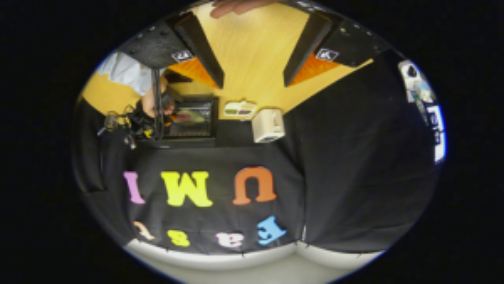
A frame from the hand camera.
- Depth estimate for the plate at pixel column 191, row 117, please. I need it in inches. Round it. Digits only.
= 19
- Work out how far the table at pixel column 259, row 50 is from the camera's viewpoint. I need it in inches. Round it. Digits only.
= 9
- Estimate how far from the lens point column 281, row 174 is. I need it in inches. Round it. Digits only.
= 32
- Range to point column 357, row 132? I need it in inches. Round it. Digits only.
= 21
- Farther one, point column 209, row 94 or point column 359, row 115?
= point column 359, row 115
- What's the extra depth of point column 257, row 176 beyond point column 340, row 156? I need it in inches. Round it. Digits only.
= 7
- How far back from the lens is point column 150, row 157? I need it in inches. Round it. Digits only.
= 23
